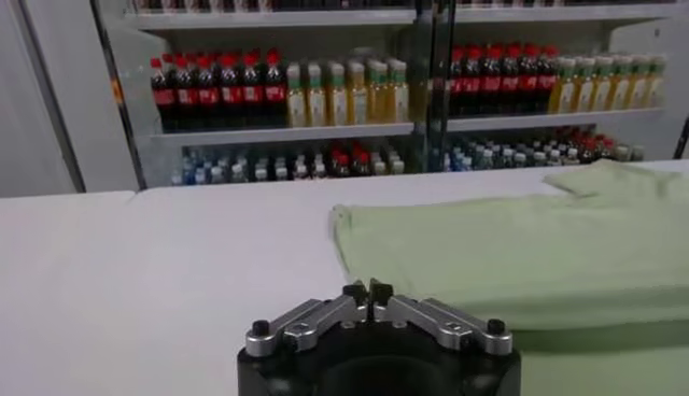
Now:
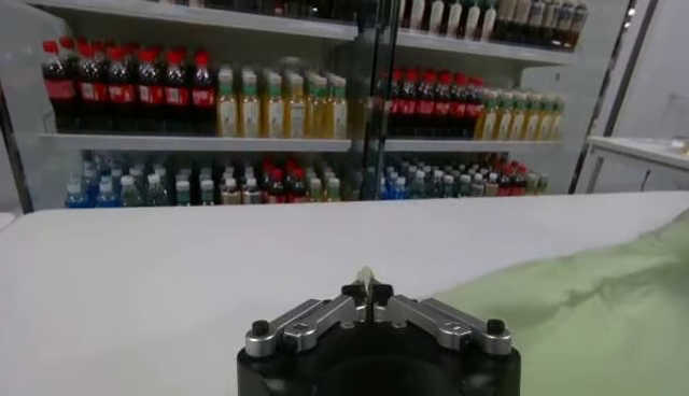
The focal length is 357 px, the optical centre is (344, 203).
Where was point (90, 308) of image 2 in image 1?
[182, 252]
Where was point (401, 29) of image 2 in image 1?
[461, 6]
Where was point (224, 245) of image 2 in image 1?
[280, 211]
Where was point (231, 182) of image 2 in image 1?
[302, 169]
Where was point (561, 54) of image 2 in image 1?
[659, 5]
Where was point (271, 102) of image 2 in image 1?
[335, 92]
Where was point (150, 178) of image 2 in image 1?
[234, 167]
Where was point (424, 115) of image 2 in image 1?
[490, 92]
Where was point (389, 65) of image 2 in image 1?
[448, 44]
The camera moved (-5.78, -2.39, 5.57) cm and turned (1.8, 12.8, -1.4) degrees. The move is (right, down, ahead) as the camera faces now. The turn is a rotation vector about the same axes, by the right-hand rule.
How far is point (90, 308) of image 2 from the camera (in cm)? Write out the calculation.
Same point in image 1: (182, 252)
Lens distortion: small
With the camera's turn undone = (182, 252) rotated by (-1.8, -12.8, 1.4) degrees = (70, 266)
Shift in y = 266 - 308 = -42 px
Pixels from centre = 266 - 203 = 63 px
Depth = (focal length * move down - pixels from centre * move ahead) / shift = (357 * (-2.39) - 63 * 5.57) / (-42) = (-853.23 - 350.91) / (-42) = -1204.14 / (-42) = 28.7 cm
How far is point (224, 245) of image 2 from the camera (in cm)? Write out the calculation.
Same point in image 1: (280, 211)
Lens distortion: small
With the camera's turn undone = (280, 211) rotated by (-1.8, -12.8, 1.4) degrees = (192, 221)
Shift in x = 192 - 224 = -32 px
Pixels from centre = 192 - 344 = -152 px
Depth = (focal length * move right - pixels from centre * move ahead) / shift = (357 * (-5.78) - (-152) * 5.57) / (-32) = (-2063.46 - (-846.64)) / (-32) = -1216.82 / (-32) = 38.0 cm
